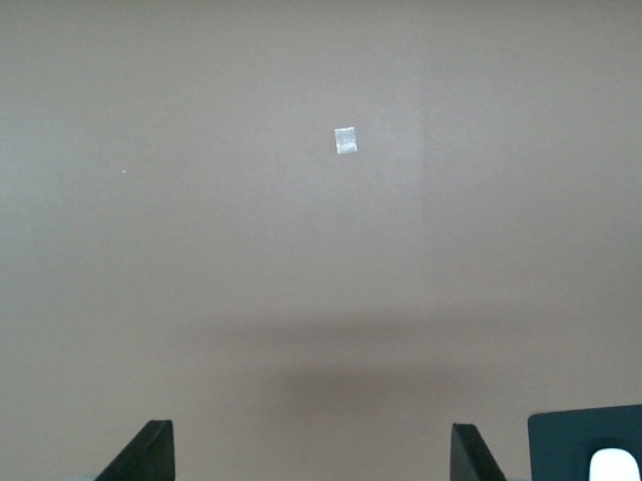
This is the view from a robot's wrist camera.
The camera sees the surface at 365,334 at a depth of 58.4 centimeters.
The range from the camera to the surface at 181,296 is 60.5 centimeters.
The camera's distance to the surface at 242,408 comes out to 60.5 centimeters.
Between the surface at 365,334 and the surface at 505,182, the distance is 25.1 centimeters.
